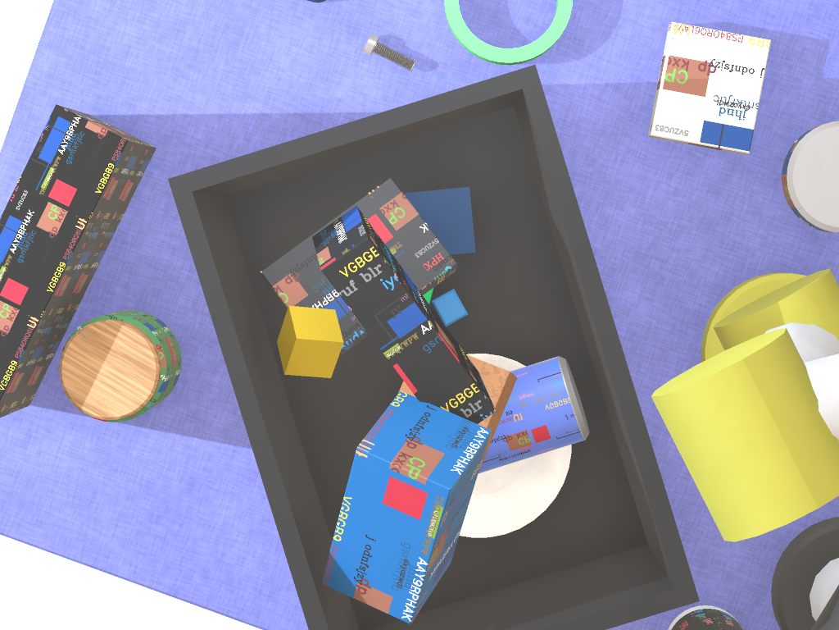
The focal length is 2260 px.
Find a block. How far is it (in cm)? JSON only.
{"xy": [449, 308], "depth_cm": 173.4}
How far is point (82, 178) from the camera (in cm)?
159.4
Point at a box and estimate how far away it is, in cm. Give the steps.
Position in the image: (709, 88)
Edge pixels: (698, 145), (720, 31)
Apparent size = √((720 - 698)² + (145 - 31)²) = 116 px
True size ≈ 8.8 cm
Depth = focal length · true size / apparent size = 2260 · 8.8 / 116 = 171.4 cm
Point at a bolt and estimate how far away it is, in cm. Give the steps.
Position in the image: (387, 52)
Edge pixels: (366, 42), (414, 66)
Apparent size = √((414 - 366)² + (66 - 42)²) = 54 px
True size ≈ 4.1 cm
Depth = focal length · true size / apparent size = 2260 · 4.1 / 54 = 171.6 cm
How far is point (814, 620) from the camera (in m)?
1.717
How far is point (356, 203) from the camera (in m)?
1.676
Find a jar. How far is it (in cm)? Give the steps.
Position in the image: (120, 365)
Edge pixels: (96, 317), (143, 412)
Apparent size = √((143 - 96)² + (412 - 317)²) = 106 px
True size ≈ 7.7 cm
Depth = focal length · true size / apparent size = 2260 · 7.7 / 106 = 164.2 cm
